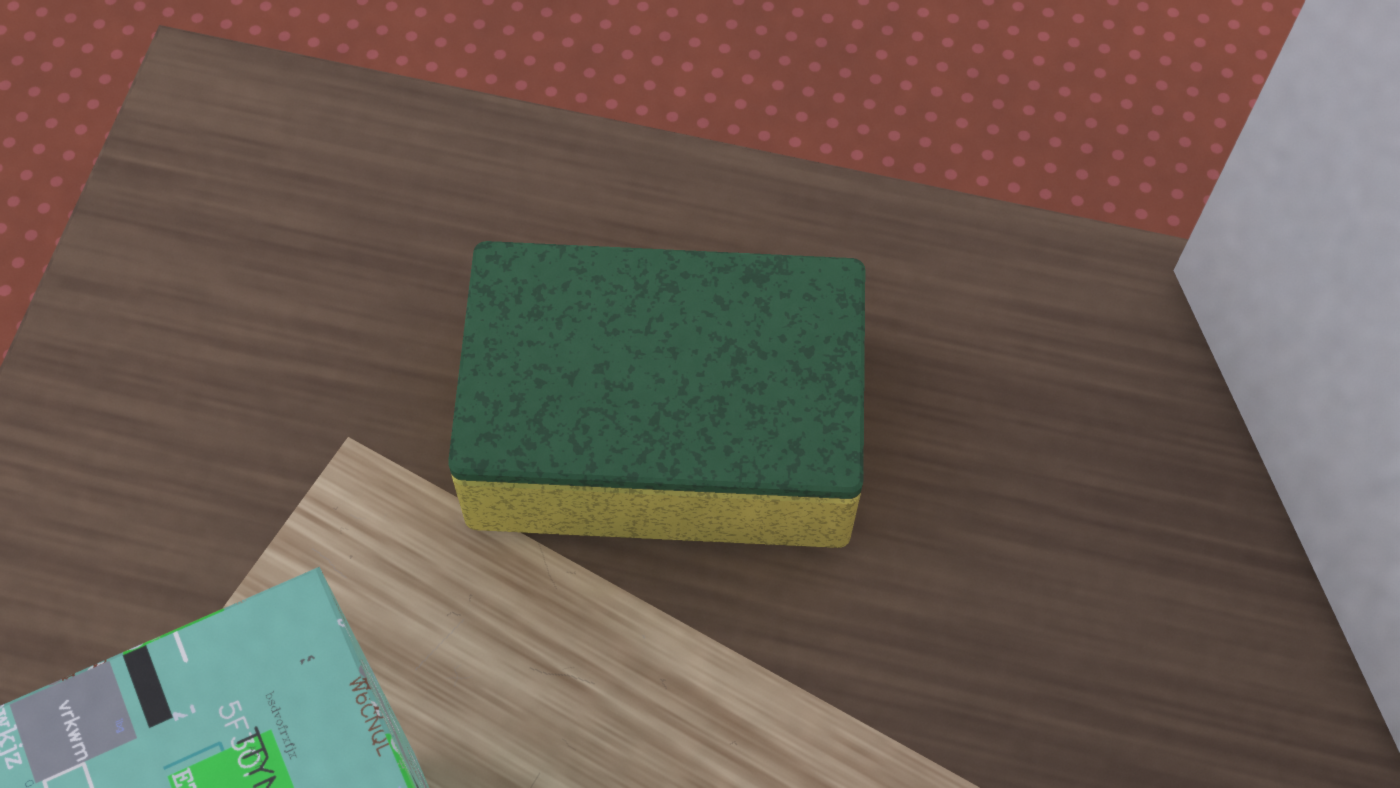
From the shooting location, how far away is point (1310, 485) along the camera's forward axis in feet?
1.472

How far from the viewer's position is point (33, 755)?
1.004ft

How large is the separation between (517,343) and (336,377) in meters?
0.066

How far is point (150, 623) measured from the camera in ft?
1.487

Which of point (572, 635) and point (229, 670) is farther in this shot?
point (572, 635)

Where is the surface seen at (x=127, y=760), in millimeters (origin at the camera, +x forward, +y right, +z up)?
(306, -97, -62)

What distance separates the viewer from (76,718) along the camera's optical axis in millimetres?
309

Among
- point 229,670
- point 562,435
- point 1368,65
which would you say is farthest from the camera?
point 562,435

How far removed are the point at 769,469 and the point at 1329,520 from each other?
139 millimetres

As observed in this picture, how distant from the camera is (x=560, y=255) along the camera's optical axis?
455 mm

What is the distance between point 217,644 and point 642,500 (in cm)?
14.4

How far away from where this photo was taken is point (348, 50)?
5.485 ft

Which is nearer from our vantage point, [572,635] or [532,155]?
[572,635]

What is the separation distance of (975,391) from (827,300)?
0.058 metres

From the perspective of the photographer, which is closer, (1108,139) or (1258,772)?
(1258,772)

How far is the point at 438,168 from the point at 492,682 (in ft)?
0.501

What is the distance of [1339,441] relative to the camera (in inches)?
16.85

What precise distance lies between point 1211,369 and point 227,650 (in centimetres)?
28.5

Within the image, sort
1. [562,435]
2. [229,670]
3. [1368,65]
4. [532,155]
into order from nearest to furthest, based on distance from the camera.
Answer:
1. [229,670]
2. [1368,65]
3. [562,435]
4. [532,155]

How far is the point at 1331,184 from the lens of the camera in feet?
1.316

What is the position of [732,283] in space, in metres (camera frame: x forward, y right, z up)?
(0.452, 0.008, 0.028)

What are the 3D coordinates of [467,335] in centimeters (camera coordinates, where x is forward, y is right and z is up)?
(44.5, -5.7, 1.4)

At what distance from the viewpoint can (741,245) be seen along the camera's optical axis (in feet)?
1.651
